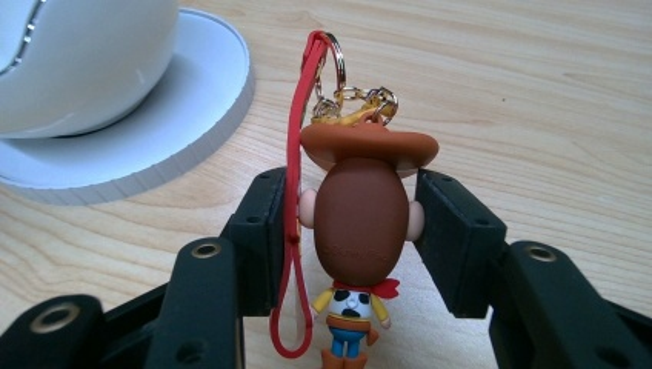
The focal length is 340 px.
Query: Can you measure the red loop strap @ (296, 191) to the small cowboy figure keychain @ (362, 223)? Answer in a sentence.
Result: The actual distance between the red loop strap @ (296, 191) and the small cowboy figure keychain @ (362, 223) is close to 2.4 cm.
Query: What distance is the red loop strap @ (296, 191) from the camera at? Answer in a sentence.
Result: In this image, the depth of the red loop strap @ (296, 191) is roughly 9.6 cm.
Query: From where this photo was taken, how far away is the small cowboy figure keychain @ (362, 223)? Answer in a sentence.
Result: The photo places the small cowboy figure keychain @ (362, 223) at a depth of 8.2 cm.
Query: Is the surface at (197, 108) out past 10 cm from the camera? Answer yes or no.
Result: yes
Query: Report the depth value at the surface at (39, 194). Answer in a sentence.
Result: Along the camera's viewing axis, the surface at (39, 194) is 16.6 cm out.
